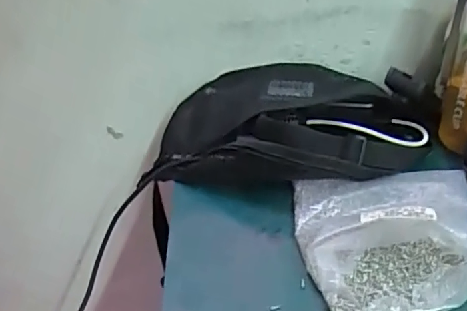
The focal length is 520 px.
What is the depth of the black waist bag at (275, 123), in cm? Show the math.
Opposite edges: (161, 139), (429, 127)
Actual size ≈ 28.8 cm
Apparent size = sqrt((429 - 161)^2 + (139 - 127)^2) = 268 px
Distance from the camera = focal length * actual size / apparent size = 520 * 28.8 / 268 = 55.9 cm
